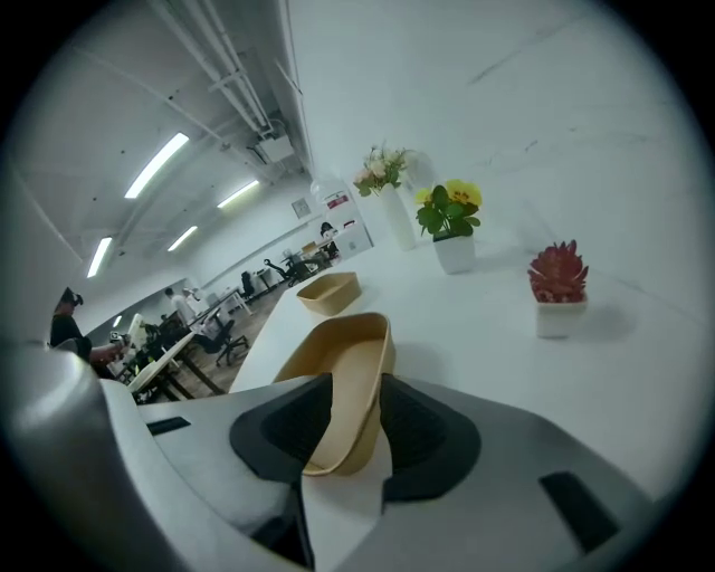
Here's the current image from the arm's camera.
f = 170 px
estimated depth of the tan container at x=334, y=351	0.24 m
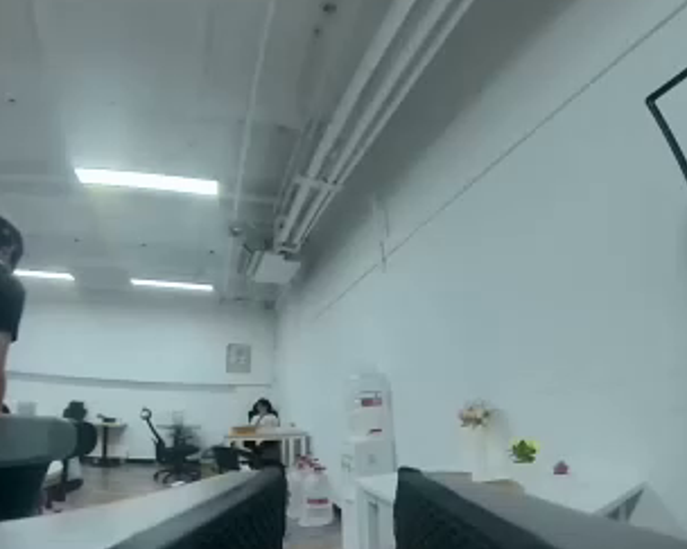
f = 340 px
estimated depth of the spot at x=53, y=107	2.44 m
